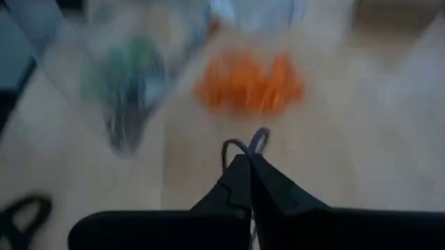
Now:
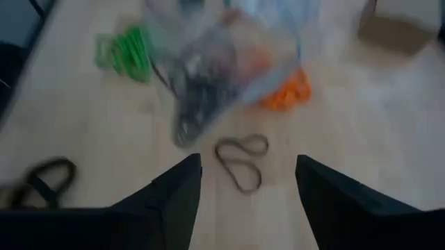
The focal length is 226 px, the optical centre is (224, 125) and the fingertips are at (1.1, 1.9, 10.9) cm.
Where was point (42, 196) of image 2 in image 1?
[9, 241]
